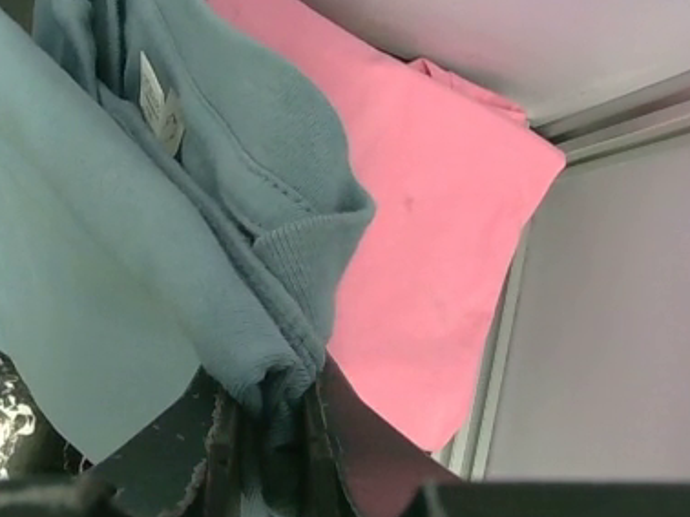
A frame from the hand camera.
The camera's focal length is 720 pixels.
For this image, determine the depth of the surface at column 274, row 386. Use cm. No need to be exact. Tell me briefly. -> Somewhere near 12 cm.
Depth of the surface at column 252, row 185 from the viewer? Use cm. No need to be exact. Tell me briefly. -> Roughly 15 cm.
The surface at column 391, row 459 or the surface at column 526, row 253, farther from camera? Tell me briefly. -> Farther: the surface at column 526, row 253
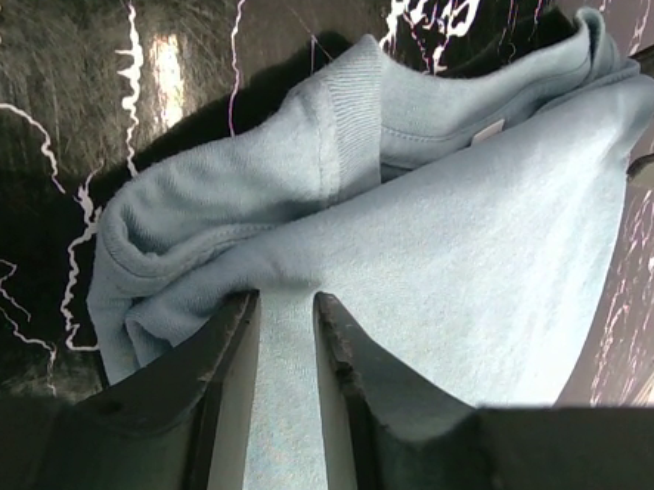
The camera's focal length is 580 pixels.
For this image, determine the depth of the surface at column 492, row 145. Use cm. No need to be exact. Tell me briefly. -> Somewhere near 19 cm.
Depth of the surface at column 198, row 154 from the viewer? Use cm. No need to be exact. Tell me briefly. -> Roughly 12 cm.
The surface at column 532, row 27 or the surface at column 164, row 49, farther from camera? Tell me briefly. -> Farther: the surface at column 532, row 27
